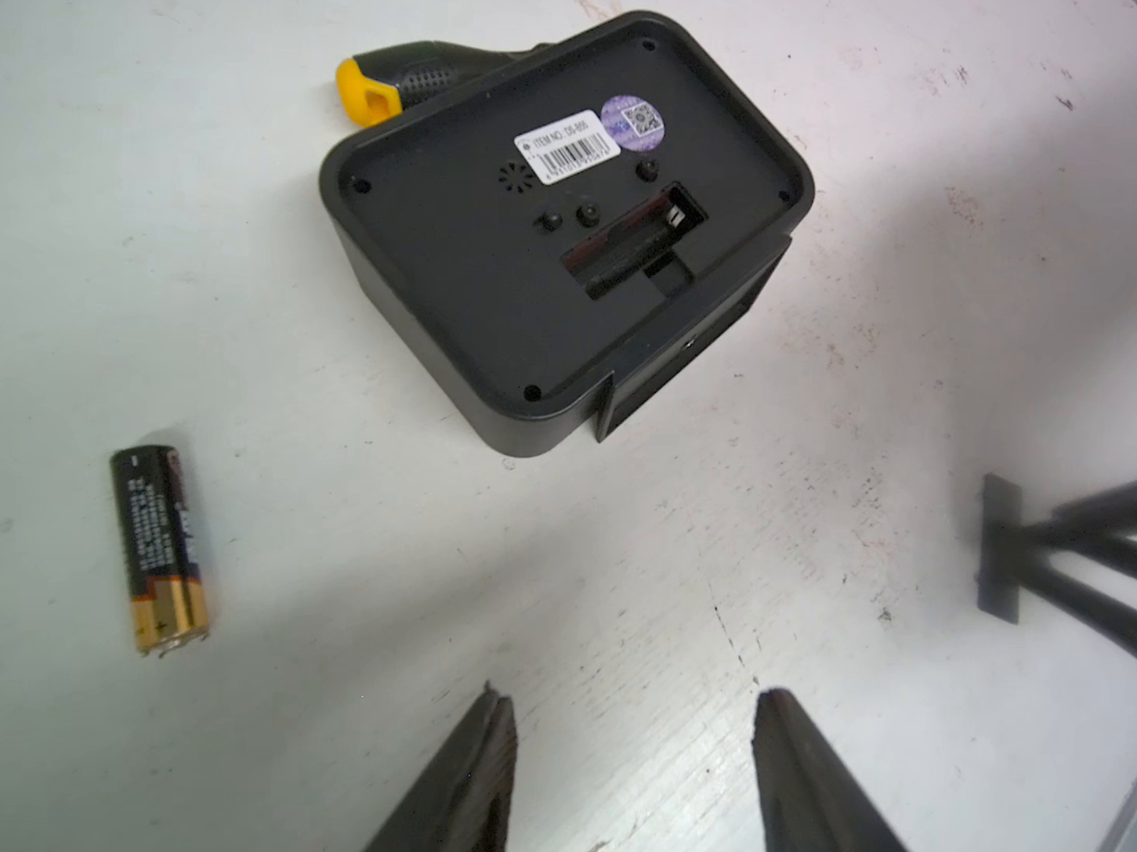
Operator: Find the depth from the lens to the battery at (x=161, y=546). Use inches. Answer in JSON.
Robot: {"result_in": 5.3}
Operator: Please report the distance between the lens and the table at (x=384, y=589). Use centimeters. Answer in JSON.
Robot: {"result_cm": 15.5}
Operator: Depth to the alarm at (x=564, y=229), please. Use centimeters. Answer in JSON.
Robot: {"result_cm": 16.6}
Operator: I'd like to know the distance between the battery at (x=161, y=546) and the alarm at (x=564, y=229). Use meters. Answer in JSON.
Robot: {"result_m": 0.135}
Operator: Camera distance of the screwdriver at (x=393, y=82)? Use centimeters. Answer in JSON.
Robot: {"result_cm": 18.1}
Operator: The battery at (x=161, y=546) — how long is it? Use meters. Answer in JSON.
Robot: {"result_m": 0.050}
